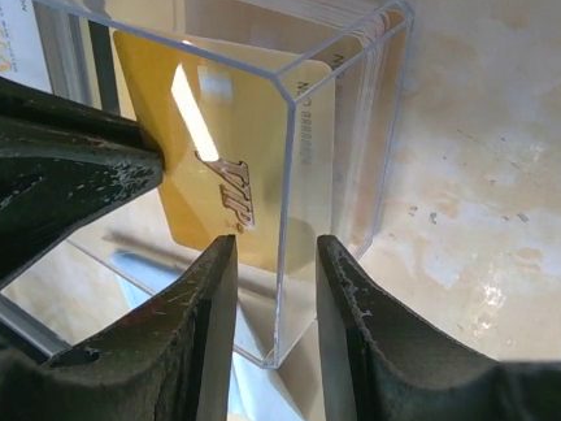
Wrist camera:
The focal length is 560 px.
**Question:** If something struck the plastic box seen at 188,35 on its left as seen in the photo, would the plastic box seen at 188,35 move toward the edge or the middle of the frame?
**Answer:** the middle

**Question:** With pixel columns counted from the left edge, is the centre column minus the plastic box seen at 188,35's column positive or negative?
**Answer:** positive

